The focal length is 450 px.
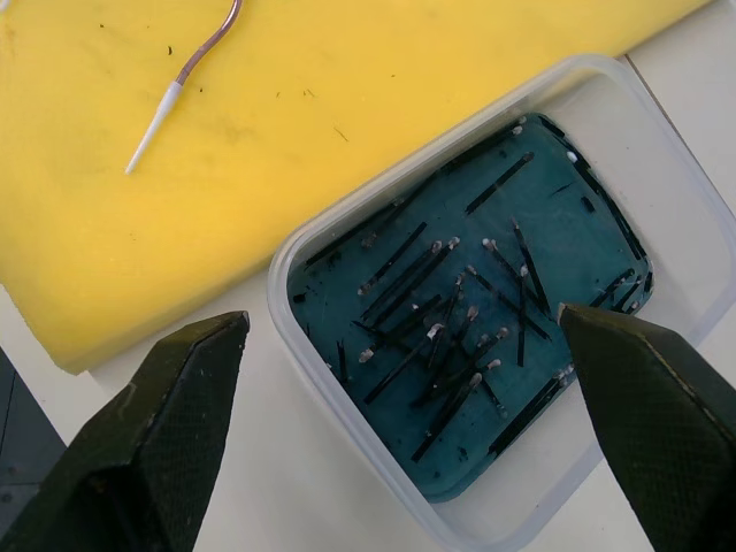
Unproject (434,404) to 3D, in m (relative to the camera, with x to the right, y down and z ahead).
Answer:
(0.033, 0.057, 0.209)

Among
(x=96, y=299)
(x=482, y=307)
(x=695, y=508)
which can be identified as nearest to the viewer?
(x=695, y=508)

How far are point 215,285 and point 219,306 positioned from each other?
11mm

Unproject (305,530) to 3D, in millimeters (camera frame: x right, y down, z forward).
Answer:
(-25, 107, 192)

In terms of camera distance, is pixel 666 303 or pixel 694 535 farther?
pixel 666 303

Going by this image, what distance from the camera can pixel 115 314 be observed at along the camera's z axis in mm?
176

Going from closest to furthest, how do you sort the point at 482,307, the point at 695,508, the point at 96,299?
the point at 695,508, the point at 96,299, the point at 482,307

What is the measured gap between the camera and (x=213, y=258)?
188 millimetres

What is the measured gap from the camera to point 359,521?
0.648 feet

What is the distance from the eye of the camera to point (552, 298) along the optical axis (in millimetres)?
234

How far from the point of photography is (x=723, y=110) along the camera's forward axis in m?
0.306

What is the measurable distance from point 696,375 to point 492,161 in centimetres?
18.6

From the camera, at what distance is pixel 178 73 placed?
0.196 m

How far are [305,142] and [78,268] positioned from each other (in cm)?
10.7

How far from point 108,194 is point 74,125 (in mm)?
32

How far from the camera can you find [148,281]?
0.591ft

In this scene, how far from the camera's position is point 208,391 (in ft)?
0.257

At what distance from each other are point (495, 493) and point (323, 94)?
0.662 feet

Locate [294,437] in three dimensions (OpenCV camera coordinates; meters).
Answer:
(-0.030, 0.068, 0.196)

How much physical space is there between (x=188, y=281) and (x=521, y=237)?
0.163 metres

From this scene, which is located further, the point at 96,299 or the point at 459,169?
the point at 459,169

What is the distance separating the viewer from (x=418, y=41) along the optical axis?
23.0 centimetres

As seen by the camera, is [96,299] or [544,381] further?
[544,381]
